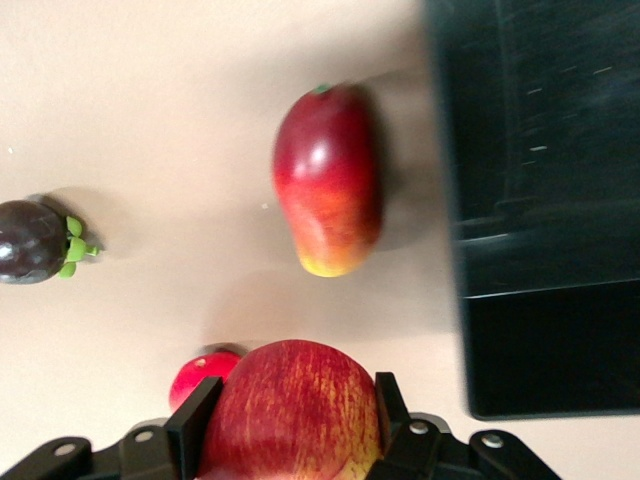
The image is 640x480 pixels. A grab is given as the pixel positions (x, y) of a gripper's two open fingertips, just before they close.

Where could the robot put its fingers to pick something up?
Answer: [[268, 195], [398, 175]]

